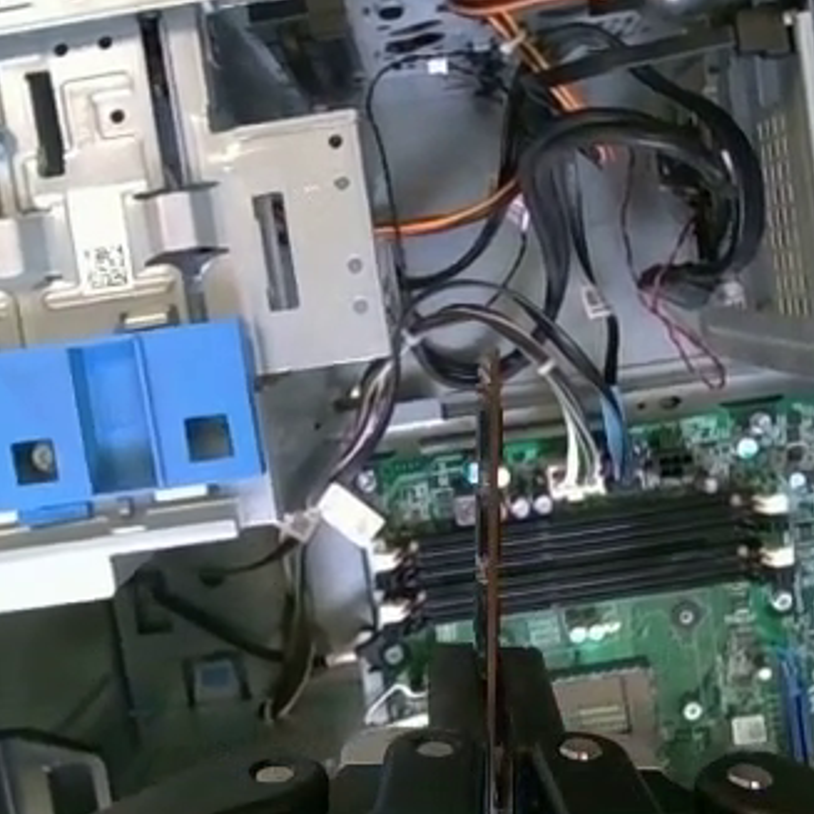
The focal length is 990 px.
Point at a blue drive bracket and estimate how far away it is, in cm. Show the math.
Location: (33, 431)
Opposite edges: (76, 342), (98, 498)
Size in pixels = √((98 - 76)² + (498 - 342)²) = 158 px
Actual size ≈ 3.8 cm
Depth = focal length × actual size / size in pixels = 990 × 3.8 / 158 = 23.8 cm
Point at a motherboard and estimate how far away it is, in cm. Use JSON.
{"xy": [770, 588], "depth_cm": 38.9}
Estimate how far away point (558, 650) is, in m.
0.396
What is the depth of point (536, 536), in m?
0.385
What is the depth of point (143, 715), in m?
0.405
